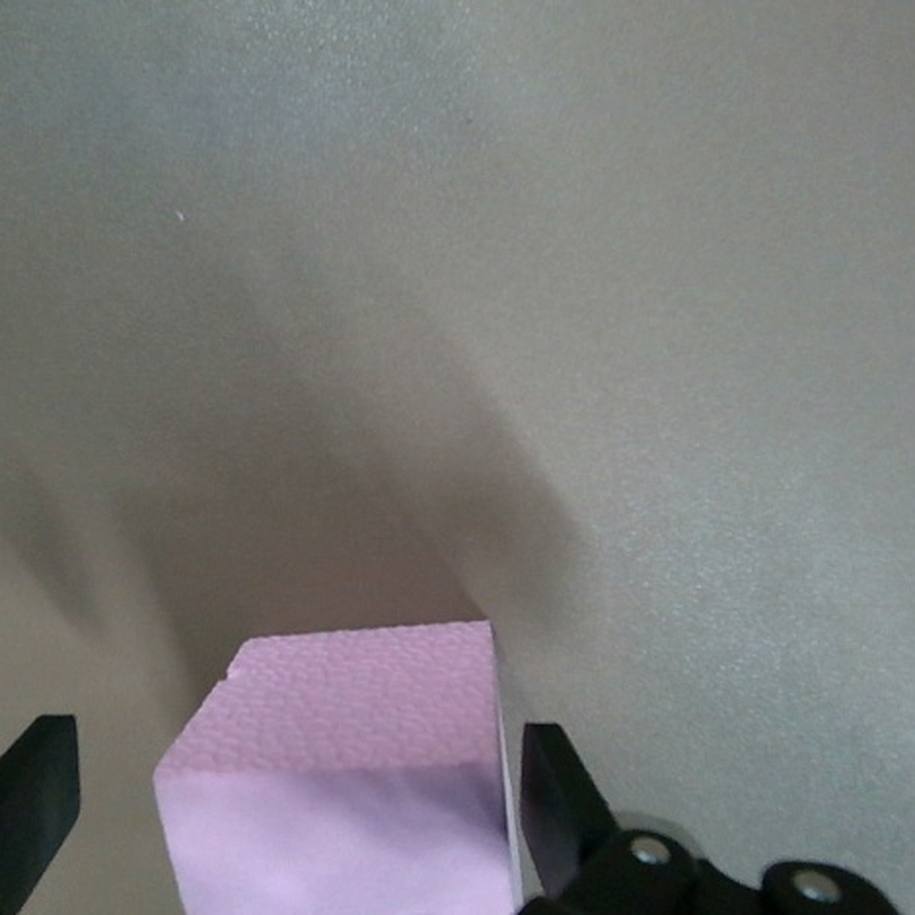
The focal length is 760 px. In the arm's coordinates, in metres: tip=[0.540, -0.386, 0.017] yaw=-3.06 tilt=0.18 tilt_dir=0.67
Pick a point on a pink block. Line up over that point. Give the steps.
Pink block: at (343, 779)
Where the gripper would land: (301, 760)
Offset right in the picture ≈ 0.015 m
Offset up in the picture ≈ 0.019 m (measured parallel to the ground, though from here the point appears below the landing spot)
Picture right, in the arm's axes = (cos(yaw), sin(yaw)) = (cos(-3.06), sin(-3.06)) = (-0.997, -0.082)
Picture up, in the arm's axes = (-sin(yaw), cos(yaw)) = (0.082, -0.997)
Move = offset right × picture right + offset up × picture up = 0.015 × (-0.997, -0.082) + 0.019 × (0.082, -0.997) = (-0.013, -0.020) m
Goal = tip + move = (0.540, -0.386) + (-0.013, -0.020) = (0.527, -0.406) m
Length of the move = √((-0.013)² + (-0.020)²) = 0.024 m
Lined up already (within 0.02 m)? 0.024 ≥ 0.02, so no
